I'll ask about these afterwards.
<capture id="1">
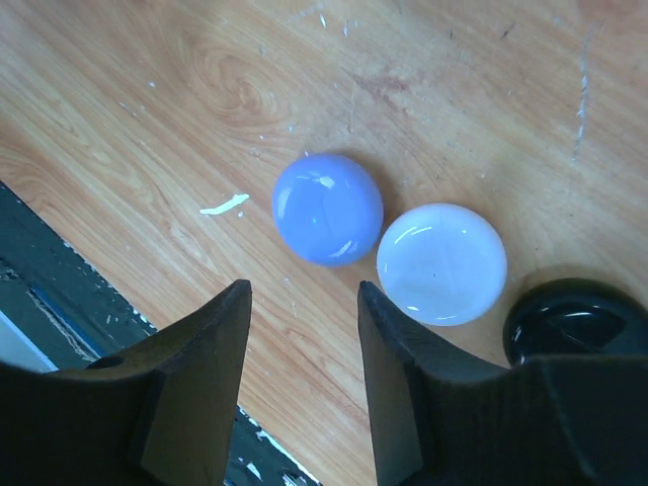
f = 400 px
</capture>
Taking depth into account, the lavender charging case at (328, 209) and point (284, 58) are 7 centimeters apart.
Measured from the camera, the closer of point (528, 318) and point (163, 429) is point (163, 429).
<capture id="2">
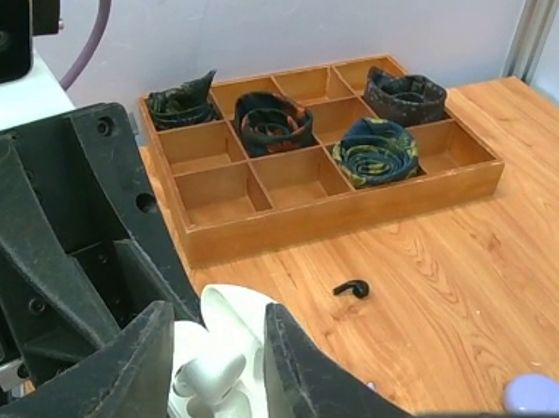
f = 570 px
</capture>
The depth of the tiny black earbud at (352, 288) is 53 centimeters.
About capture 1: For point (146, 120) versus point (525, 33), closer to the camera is point (525, 33).
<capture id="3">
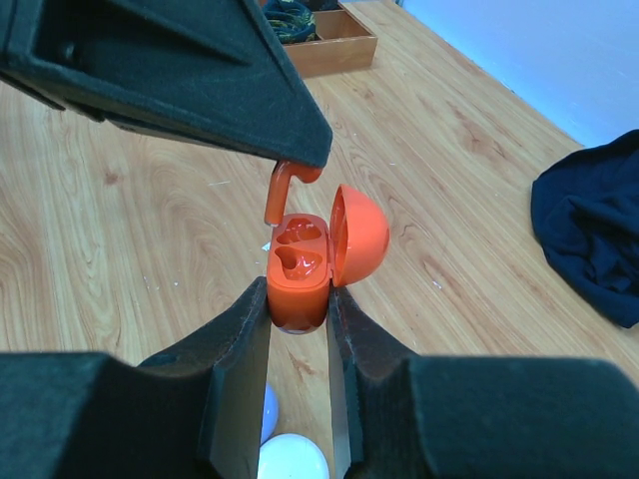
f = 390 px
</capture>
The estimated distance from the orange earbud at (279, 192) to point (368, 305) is 23 centimeters.
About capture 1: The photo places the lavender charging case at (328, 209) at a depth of 16 centimeters.
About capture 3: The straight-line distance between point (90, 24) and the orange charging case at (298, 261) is 9 centimeters.
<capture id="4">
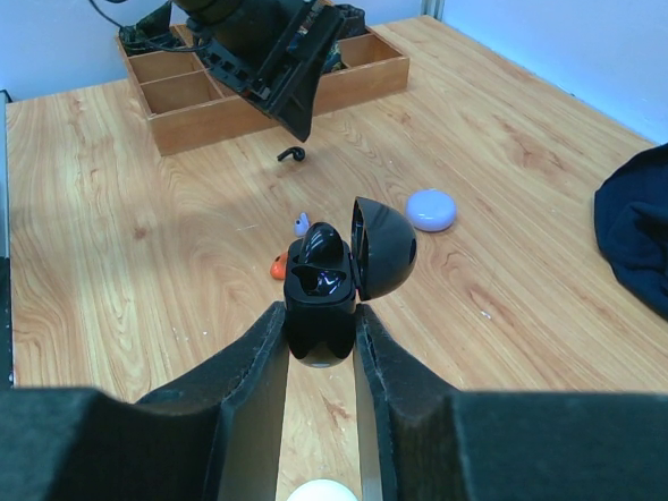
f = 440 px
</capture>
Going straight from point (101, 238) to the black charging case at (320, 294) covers 38 centimeters.
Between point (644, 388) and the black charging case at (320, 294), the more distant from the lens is point (644, 388).
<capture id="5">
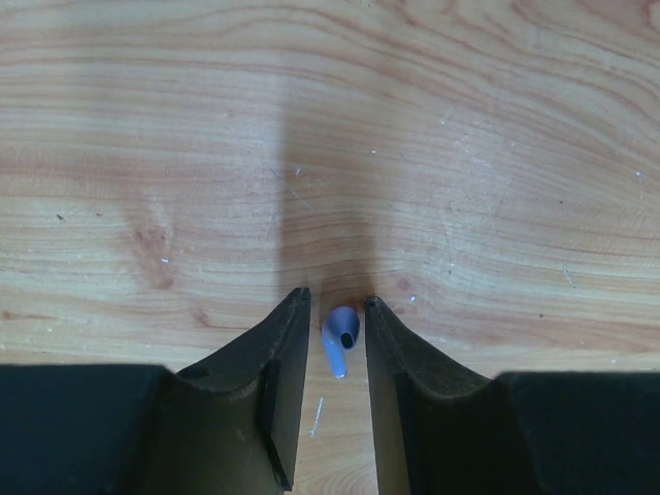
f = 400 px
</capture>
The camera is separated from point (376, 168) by 13 centimeters.
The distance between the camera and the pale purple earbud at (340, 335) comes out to 15 centimeters.
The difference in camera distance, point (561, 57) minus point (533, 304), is -3 centimeters.
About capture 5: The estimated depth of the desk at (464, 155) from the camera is 13 centimeters.
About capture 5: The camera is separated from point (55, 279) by 15 centimeters.
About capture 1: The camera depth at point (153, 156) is 22 centimeters.
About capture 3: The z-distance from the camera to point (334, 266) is 13 centimeters.
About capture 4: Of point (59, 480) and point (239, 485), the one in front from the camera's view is point (59, 480).
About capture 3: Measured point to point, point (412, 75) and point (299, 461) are 56 centimeters apart.
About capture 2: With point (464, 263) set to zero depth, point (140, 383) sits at -47 centimeters.
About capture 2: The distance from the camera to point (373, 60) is 80 centimeters.
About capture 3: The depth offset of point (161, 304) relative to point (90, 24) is 21 centimeters.
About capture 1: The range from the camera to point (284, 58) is 17 centimeters.
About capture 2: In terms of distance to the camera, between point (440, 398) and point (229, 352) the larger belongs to point (440, 398).
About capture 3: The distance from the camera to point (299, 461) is 24 centimeters.
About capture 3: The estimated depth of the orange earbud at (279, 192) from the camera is 13 centimeters.
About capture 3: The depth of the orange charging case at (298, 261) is 13 centimeters.
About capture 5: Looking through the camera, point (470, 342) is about 16 centimeters away.
